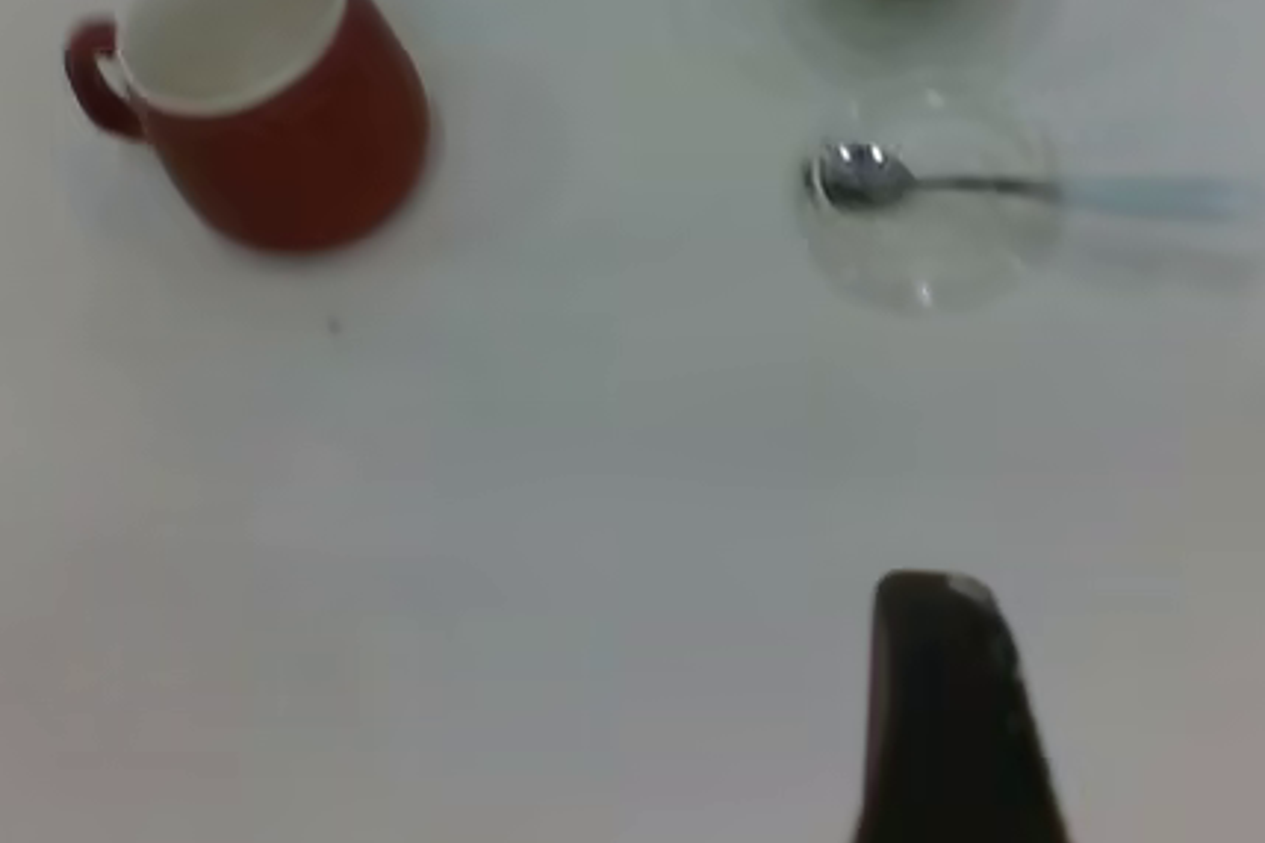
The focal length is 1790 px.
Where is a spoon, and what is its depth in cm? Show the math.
Position in the image: (859, 175)
Edge pixels: (806, 175), (1239, 186)
Span in the image = √((1239 − 806)² + (186 − 175)²) = 433 px
Physical span ≈ 13.7 cm
Distance from the camera = focal length × physical span / span in the image = 1790 × 13.7 / 433 = 56.6 cm
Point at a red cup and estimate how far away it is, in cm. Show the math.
Position in the image: (275, 95)
Edge pixels: (167, 166), (385, 20)
Span in the image = √((385 − 167)² + (166 − 20)²) = 262 px
Physical span ≈ 8.7 cm
Distance from the camera = focal length × physical span / span in the image = 1790 × 8.7 / 262 = 59.4 cm
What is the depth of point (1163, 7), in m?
0.617
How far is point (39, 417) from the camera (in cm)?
62.1
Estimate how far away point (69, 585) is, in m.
0.583
